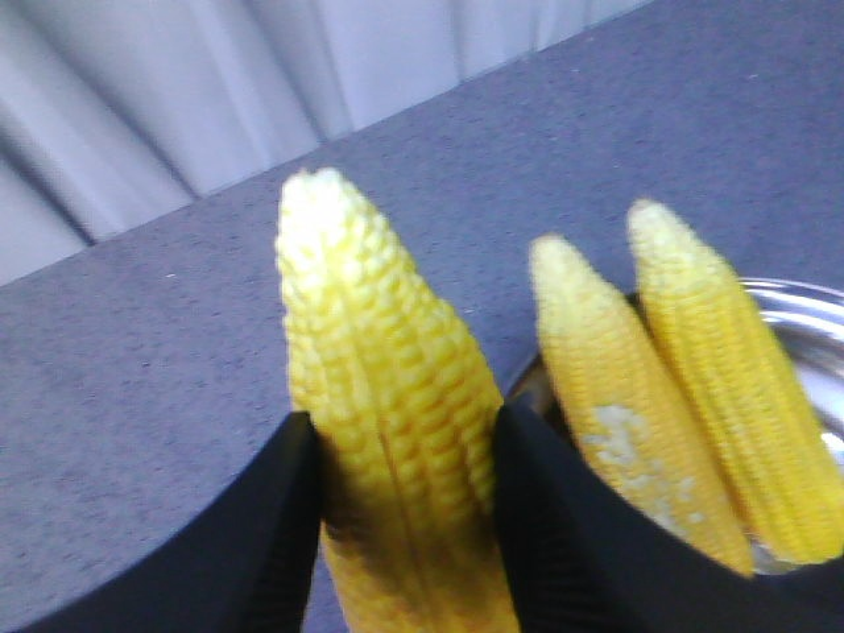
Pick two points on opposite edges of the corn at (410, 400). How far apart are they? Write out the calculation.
Physical size ≈ 3.4 cm
Edge pixels: (309, 410), (499, 393)
Apparent size = √((499 − 309)² + (410 − 393)²) = 191 px
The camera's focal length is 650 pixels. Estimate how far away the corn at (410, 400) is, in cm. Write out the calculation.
Depth = focal length × physical size / apparent size = 650 × 3.4 / 191 = 11.6 cm
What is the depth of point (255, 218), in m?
0.525
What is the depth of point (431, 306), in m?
0.113
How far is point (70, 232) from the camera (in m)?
0.530
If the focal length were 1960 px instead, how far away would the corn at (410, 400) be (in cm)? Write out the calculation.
Depth = focal length × physical size / apparent size = 1960 × 3.4 / 191 = 34.9 cm
